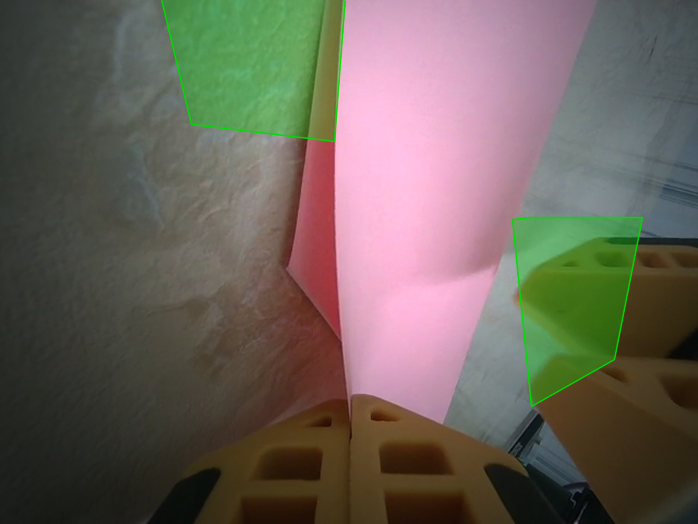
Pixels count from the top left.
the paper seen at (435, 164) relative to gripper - 20 millimetres right; 48 millimetres up; 30 millimetres forward
